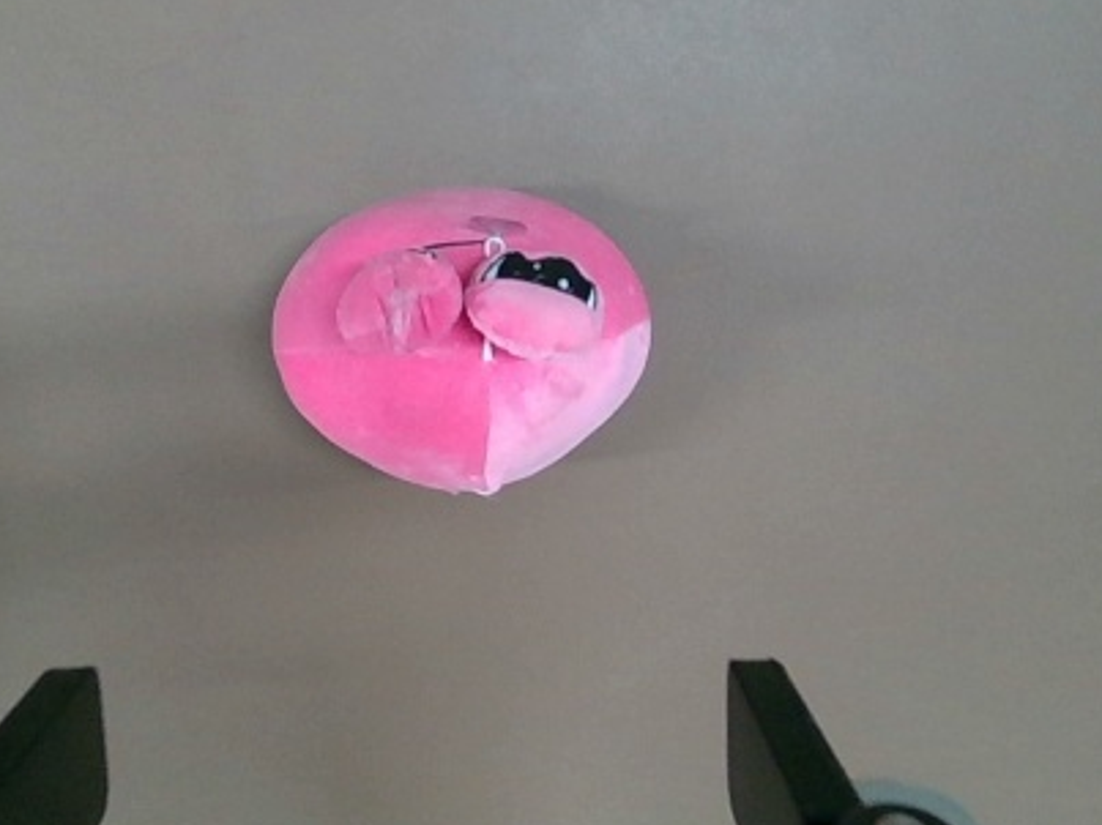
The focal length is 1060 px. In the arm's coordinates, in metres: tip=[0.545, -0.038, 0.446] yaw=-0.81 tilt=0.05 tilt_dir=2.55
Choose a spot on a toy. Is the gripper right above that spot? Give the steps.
Toy: pixel (463, 340)
Where the gripper would land: (486, 354)
Gap right in the image ≈ -0.010 m
Gap up in the image ≈ 0.007 m
Image right, in the arm's axes = (cos(yaw), sin(yaw)) = (cos(-0.81), sin(-0.81)) = (0.689, -0.724)
Image up, in the arm's axes = (-sin(yaw), cos(yaw)) = (0.724, 0.689)
Move = gap right × image right + gap up × image up = -0.010 × (0.689, -0.724) + 0.007 × (0.724, 0.689) = (-0.002, 0.012) m
New position = tip + move = (0.545, -0.038) + (-0.002, 0.012) = (0.543, -0.026) m
Length of the move = √((-0.002)² + 0.012²) = 0.012 m
Lined up (within 0.02 m)? 0.012 < 0.02, so yes
